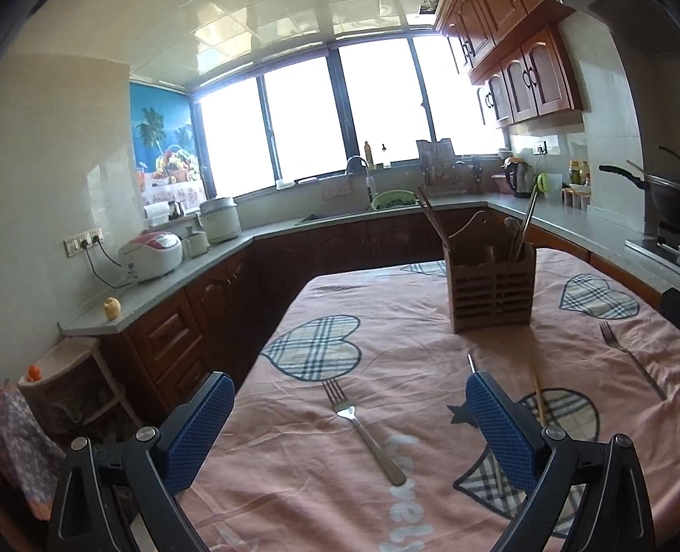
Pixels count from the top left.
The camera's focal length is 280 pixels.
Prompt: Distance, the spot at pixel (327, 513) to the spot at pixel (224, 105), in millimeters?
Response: about 3091 mm

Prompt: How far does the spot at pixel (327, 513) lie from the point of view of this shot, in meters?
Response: about 0.207 m

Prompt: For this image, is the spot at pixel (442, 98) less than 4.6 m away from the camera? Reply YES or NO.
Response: YES

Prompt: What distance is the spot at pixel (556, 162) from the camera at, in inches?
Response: about 53.1 in

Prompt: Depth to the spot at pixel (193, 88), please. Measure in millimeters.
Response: about 2096 mm

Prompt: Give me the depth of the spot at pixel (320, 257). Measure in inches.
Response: about 68.2 in

